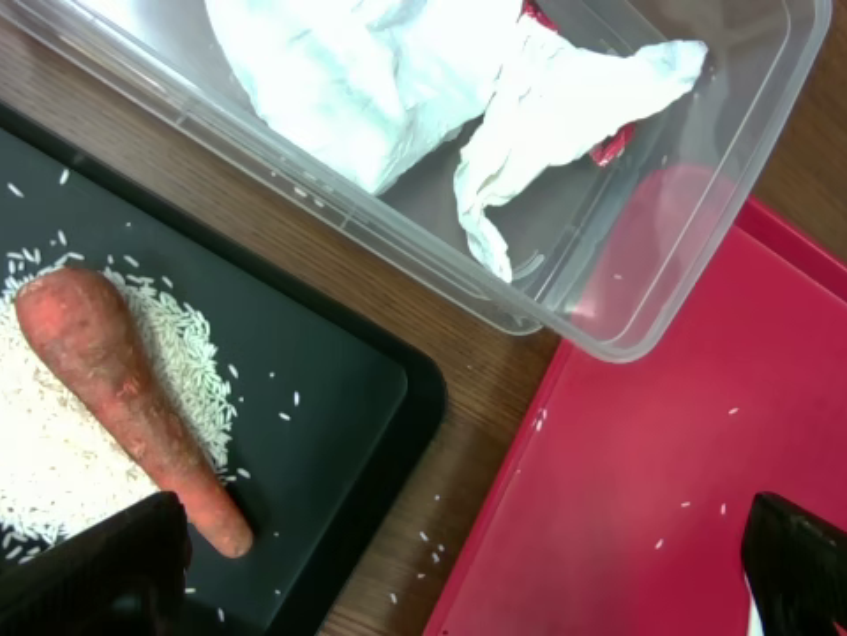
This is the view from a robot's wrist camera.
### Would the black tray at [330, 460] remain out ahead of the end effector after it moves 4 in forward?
yes

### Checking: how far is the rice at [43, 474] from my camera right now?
9.7 in

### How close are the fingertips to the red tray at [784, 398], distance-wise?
13.6 in

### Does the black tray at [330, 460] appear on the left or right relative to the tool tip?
left

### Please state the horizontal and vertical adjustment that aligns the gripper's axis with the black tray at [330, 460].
left 2.8 in / down 4.6 in

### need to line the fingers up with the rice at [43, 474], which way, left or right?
left

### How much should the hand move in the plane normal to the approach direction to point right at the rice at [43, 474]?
left 7.3 in / down 3.8 in

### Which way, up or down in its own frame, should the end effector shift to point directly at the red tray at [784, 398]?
down

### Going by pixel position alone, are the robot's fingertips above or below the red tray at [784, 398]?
below

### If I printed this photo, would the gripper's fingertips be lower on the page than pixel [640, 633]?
no

